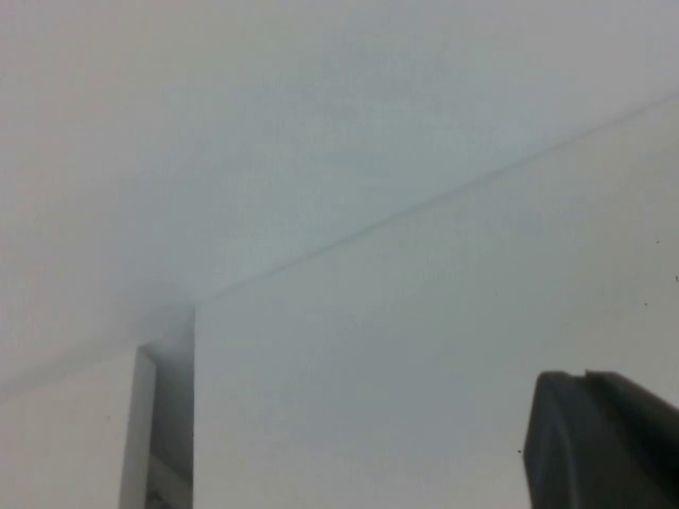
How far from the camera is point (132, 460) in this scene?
549 millimetres

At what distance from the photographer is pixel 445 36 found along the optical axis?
49.1cm

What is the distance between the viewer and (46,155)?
500mm

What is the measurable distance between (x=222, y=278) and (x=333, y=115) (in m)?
0.19

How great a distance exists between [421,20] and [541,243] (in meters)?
0.19

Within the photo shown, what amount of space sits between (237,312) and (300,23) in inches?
10.62

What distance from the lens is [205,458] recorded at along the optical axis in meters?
0.51

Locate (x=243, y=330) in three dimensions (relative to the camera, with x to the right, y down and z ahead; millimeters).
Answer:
(-90, 63, 588)

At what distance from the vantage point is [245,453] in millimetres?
492

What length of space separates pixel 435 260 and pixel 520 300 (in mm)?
90

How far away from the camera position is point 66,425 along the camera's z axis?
1.989ft

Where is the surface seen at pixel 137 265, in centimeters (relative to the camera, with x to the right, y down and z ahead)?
(-18.3, 0.4, 57.9)

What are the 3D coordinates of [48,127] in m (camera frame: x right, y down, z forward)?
(-0.219, -0.099, 0.486)

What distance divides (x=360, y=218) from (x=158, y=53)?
0.22 metres

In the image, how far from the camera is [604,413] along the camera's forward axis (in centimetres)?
9.7

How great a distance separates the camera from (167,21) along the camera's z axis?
1.477ft

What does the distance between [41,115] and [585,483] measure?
1.604ft

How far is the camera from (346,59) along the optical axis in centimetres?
49.1
